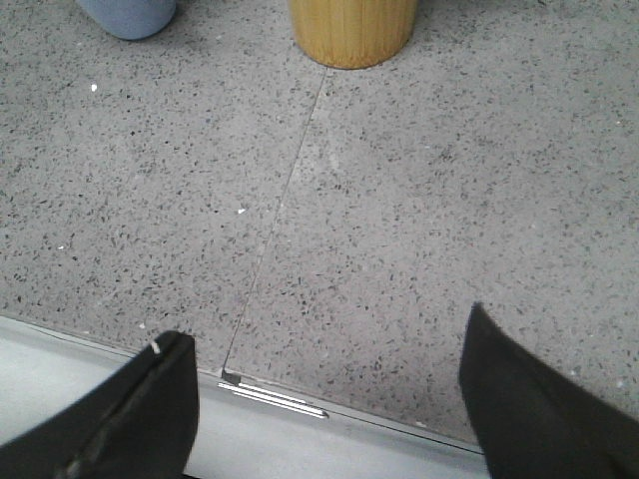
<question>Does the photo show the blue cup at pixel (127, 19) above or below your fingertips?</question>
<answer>The blue cup at pixel (127, 19) appears above the fingertips in the photo.</answer>
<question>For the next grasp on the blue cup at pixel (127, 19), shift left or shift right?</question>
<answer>Should be left.</answer>
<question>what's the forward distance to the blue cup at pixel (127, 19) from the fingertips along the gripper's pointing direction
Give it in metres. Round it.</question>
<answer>Roughly 0.24 metres.</answer>
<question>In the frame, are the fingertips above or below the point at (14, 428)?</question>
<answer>In the frame, the fingertips are above the point at (14, 428).</answer>
